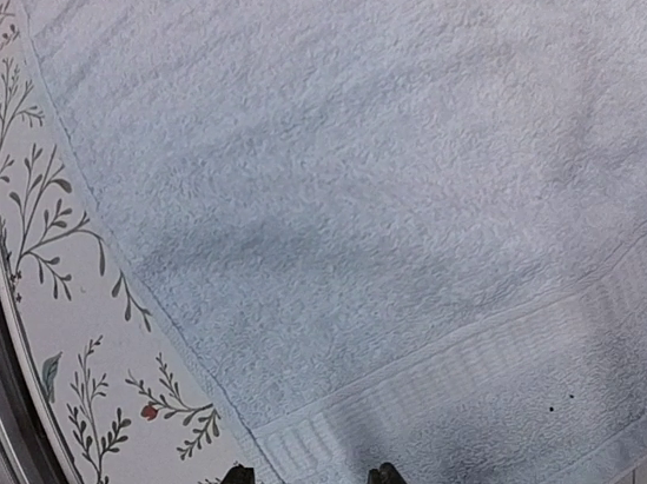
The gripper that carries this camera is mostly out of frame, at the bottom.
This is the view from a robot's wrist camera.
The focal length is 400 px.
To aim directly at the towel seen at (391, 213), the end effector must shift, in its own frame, up.
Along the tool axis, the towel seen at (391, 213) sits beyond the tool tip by 6 centimetres.
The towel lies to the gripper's right.
